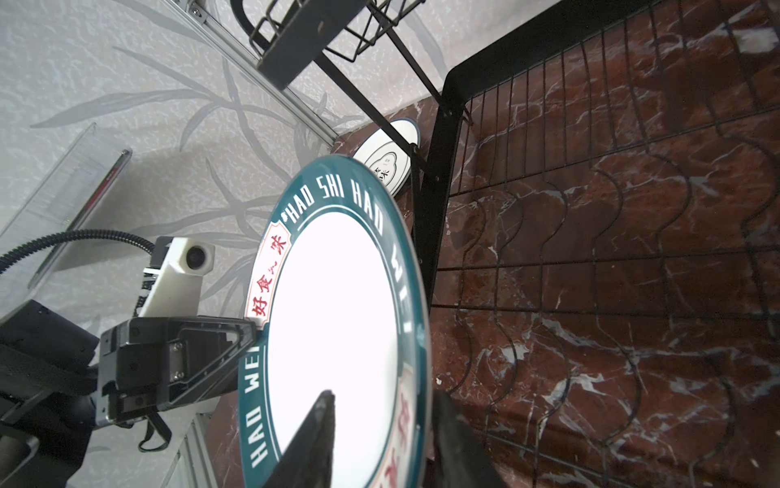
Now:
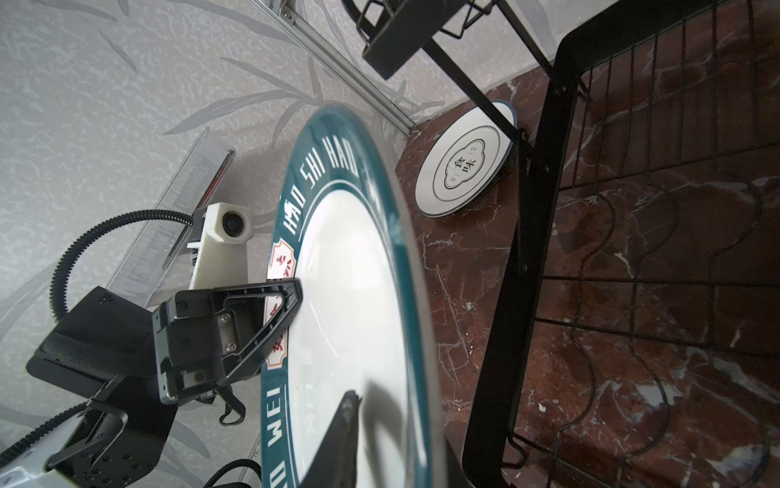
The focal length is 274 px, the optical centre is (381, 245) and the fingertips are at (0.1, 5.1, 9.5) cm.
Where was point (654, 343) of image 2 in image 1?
[512, 314]
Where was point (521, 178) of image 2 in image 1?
[415, 187]
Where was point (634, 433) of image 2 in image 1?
[500, 387]
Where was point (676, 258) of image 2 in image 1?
[522, 247]
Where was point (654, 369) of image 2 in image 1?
[511, 335]
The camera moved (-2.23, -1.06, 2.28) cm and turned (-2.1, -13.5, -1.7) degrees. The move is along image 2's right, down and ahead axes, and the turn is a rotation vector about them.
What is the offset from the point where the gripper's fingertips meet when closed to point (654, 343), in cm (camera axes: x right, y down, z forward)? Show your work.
Match in image 1: (512, 314)
Lens distortion: small
Corrected for the turn = (512, 314) rotated by (2.1, 13.5, 1.7) degrees = (599, 319)
Disparity in x = 599 − 654 = -55 px
Pixels from centre = 599 − 381 = 218 px
Depth = (focal length × move right − pixels from centre × move ahead) ÷ disparity = (274 × (-2.23) − 218 × 2.28) ÷ (-55) = (-611.02 − 497.04) ÷ (-55) = -1108.06 ÷ (-55) = 20.1 cm
Right of the camera ≈ 20.1 cm
Down from the camera ≈ 6.7 cm
From the fingertips = (right, down, depth) − fingertips = (20.1, 6.7, 20.1) − (0.1, 5.1, 9.5) = (20.0, 1.6, 10.6) cm
Would closing now pinch that exact spot? no
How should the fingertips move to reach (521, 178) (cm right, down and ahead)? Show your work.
Match in image 1: (415, 187)
Lens distortion: small
Corrected for the turn = (415, 187) rotated by (2.1, 13.5, 1.7) degrees = (487, 175)
Disparity in x = 487 − 521 = -34 px
Pixels from centre = 487 − 381 = 106 px
Depth = (focal length × move right − pixels from centre × move ahead) ÷ disparity = (274 × (-2.23) − 106 × 2.28) ÷ (-34) = (-611.02 − 241.68) ÷ (-34) = -852.7 ÷ (-34) = 25.1 cm
Right of the camera ≈ 12.9 cm
Down from the camera ≈ -5.8 cm
From the fingertips = (right, down, depth) − fingertips = (12.9, -5.8, 25.1) − (0.1, 5.1, 9.5) = (12.8, -10.9, 15.6) cm
Would closing now pinch that exact spot? no
